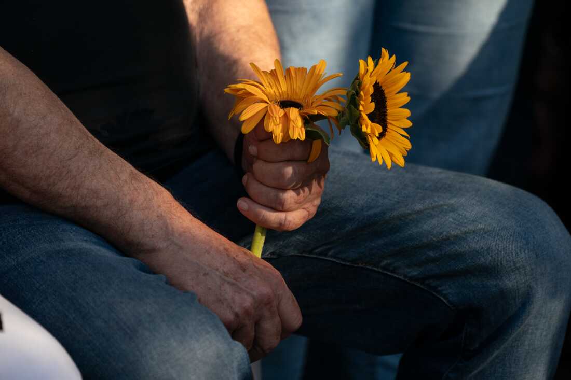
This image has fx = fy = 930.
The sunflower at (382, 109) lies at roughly 865 millimetres from the camera.
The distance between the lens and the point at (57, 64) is 926 millimetres.
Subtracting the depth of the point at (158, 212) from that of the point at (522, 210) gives 141 millimetres.
